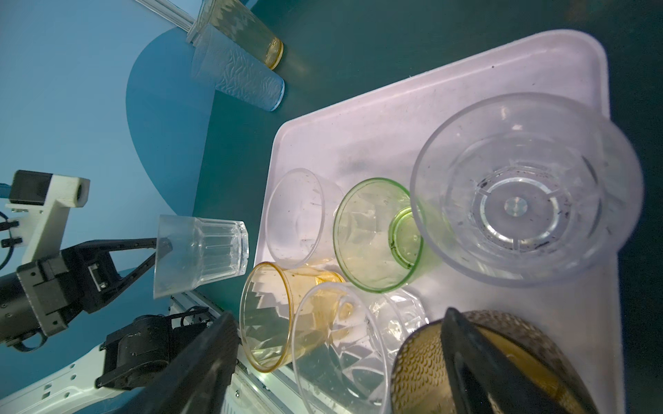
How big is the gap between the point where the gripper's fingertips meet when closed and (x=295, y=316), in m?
0.10

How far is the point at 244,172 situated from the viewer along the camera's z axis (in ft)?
1.63

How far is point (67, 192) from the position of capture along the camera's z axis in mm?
219

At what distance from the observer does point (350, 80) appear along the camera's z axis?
32.3 cm

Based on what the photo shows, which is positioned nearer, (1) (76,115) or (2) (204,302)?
(2) (204,302)

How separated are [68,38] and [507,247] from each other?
0.94m

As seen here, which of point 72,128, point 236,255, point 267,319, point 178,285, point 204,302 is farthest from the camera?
point 72,128

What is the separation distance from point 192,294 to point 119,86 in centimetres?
54.6

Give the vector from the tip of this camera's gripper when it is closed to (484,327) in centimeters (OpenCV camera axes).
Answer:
(6.3, 0.2, 0.1)

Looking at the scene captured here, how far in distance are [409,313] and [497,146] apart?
148mm

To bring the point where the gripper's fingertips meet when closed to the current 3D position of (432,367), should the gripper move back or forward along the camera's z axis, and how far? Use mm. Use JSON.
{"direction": "forward", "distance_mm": 41}

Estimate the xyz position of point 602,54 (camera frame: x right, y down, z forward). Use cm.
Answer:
(17.5, -8.2, 15.1)

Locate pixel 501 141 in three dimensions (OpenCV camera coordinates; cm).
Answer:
(10.1, -2.7, 14.0)

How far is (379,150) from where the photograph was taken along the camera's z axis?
10.47 inches

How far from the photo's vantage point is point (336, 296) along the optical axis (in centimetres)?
17.9

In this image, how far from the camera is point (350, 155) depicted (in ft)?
0.97

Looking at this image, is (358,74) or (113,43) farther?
(113,43)

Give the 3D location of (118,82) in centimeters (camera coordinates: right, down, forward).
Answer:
(-56.9, -26.4, 61.3)

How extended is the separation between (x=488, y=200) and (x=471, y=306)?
0.256 feet

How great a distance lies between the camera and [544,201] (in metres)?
0.16

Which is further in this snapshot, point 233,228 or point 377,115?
point 233,228

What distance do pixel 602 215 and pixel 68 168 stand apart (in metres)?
0.87

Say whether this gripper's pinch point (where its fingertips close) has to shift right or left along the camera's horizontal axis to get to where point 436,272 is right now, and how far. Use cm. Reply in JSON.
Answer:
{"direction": "right", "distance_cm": 9.1}

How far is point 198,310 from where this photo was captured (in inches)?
17.59

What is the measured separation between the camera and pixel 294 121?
383 millimetres

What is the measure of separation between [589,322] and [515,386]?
13.5 cm

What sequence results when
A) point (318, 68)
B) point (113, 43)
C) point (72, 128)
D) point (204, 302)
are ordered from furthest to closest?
1. point (113, 43)
2. point (72, 128)
3. point (204, 302)
4. point (318, 68)
